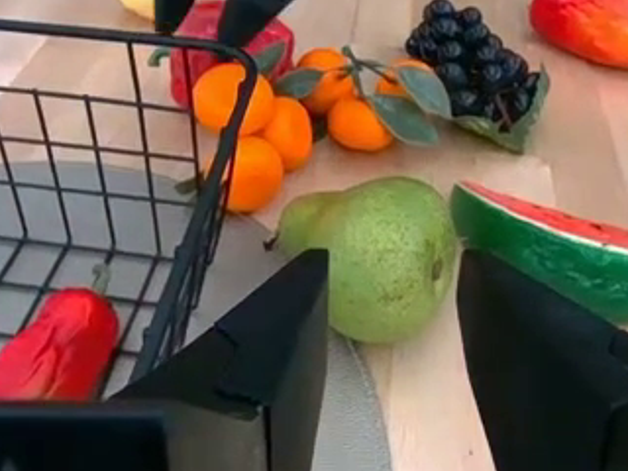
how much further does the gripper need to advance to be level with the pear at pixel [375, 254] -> 154 millimetres.
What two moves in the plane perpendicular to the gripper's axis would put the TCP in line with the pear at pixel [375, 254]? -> 8 millimetres right and 74 millimetres down.
